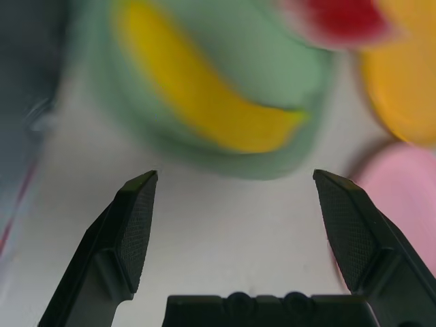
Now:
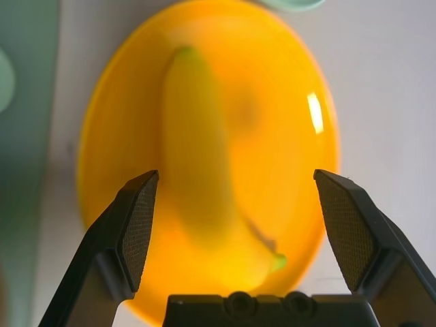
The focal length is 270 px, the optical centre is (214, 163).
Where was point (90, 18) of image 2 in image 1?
out of view
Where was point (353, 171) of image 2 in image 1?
out of view
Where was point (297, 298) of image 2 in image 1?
on the gripper
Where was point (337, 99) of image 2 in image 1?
out of view
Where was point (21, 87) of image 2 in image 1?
out of view
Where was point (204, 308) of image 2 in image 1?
on the gripper
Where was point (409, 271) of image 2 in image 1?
on the gripper
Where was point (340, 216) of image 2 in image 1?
on the gripper
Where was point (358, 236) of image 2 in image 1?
on the gripper
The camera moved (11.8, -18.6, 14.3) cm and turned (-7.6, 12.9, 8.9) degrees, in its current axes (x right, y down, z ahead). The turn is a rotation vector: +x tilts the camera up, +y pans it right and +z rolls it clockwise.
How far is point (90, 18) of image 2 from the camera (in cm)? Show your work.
In image 1: out of view, so can't triangulate
Depth by eye ≈ 13.1 cm
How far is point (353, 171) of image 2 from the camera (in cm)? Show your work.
In image 1: out of view, so can't triangulate
Depth by eye ≈ 27.0 cm
